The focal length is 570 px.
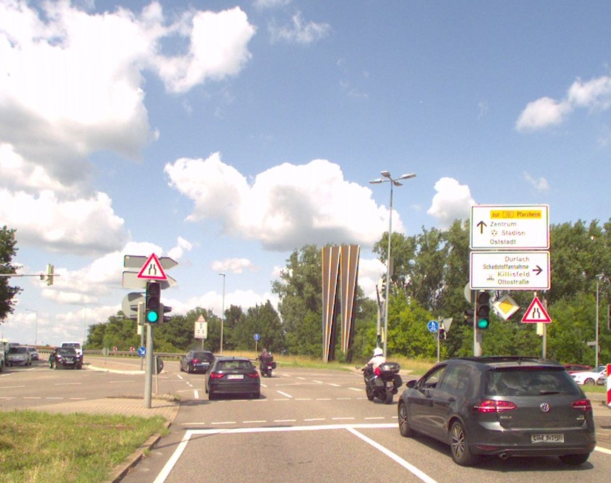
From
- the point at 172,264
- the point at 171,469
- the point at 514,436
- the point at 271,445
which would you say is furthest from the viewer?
the point at 172,264

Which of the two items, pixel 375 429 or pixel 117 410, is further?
pixel 117 410

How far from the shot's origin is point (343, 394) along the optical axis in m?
20.1

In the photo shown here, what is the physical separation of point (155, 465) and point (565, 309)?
8317 cm

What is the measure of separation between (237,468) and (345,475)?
151cm

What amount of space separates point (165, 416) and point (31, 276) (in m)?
23.3

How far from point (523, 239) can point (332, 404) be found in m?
7.27

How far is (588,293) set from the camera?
7929cm

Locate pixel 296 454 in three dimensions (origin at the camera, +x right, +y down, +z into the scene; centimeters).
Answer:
(-15, 317, 819)

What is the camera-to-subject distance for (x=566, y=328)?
3054 inches

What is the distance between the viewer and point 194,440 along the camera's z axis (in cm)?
977

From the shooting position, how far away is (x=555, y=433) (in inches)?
264

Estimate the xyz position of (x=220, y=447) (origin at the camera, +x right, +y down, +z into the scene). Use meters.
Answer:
(-1.45, 3.39, 9.00)

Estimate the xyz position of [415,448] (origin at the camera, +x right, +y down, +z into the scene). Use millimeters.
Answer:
(1725, 3224, 8696)

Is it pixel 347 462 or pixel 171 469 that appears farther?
pixel 347 462

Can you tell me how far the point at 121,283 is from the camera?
50.3 ft

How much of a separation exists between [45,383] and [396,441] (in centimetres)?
2009

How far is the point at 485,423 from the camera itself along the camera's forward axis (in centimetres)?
689

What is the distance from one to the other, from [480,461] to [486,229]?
36.2ft

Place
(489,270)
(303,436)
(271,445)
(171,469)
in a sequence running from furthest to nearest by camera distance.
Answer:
(489,270), (303,436), (271,445), (171,469)

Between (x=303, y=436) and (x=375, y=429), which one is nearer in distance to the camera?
(x=303, y=436)

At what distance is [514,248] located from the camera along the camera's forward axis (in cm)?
1721

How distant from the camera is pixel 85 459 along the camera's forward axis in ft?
22.7
